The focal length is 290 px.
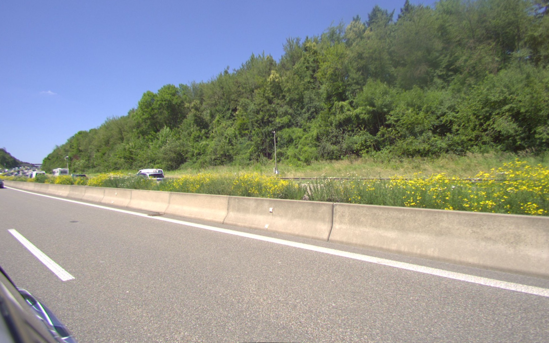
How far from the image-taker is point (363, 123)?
3632 centimetres

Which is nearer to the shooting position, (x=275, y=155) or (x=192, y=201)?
(x=192, y=201)

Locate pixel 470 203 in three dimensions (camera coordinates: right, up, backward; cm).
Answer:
(364, -59, -520)

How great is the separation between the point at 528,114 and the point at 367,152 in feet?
49.8

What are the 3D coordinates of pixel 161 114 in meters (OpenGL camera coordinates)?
(-29.63, 14.69, -77.48)

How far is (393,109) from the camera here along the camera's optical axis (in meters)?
33.8

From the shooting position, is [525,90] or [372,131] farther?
[372,131]

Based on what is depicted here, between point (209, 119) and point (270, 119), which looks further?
point (209, 119)

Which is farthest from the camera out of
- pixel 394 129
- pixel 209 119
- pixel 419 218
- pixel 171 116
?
pixel 171 116

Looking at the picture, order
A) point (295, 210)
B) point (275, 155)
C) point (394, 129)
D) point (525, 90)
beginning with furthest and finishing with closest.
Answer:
point (275, 155) → point (394, 129) → point (525, 90) → point (295, 210)

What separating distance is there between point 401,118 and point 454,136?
199 inches

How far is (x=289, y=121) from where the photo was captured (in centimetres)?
4592

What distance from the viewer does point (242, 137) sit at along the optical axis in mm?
59736

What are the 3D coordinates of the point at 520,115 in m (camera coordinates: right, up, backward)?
(21.03, 4.49, -23.95)

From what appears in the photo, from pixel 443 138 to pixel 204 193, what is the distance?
2722 centimetres

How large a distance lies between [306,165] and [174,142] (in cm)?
4180

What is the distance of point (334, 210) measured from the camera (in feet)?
20.4

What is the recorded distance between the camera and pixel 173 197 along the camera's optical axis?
10.6 metres

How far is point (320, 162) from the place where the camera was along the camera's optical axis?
35086mm

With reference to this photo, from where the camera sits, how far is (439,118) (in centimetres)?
3092

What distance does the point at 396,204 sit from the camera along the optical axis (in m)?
6.05

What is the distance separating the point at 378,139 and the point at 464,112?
8.83m

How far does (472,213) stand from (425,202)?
3.85 ft
